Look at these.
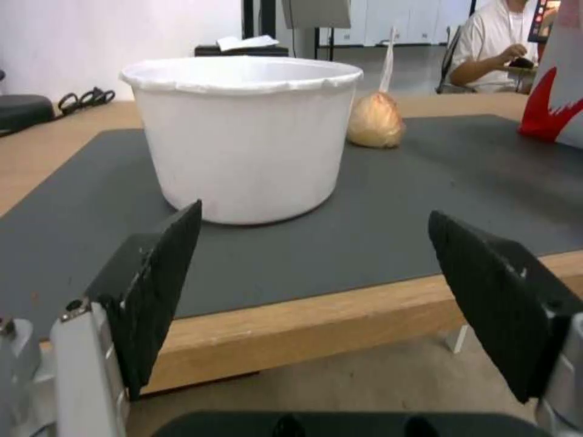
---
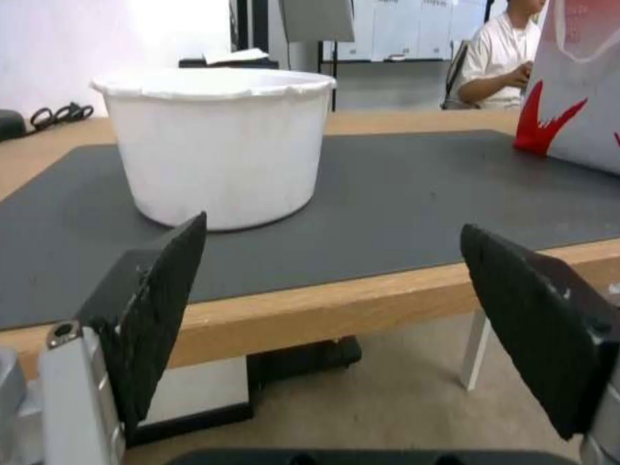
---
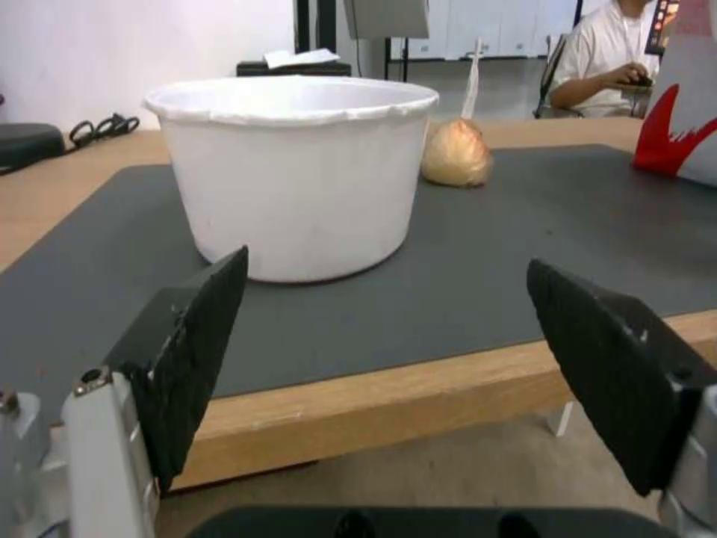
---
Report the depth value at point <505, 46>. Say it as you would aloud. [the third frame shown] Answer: Two thousand eight hundred eighty-nine millimetres.
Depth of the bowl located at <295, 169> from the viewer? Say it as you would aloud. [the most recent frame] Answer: Two hundred twenty-eight millimetres.
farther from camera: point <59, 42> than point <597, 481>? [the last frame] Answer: No.
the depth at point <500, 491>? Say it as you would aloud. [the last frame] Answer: One thousand forty-five millimetres.
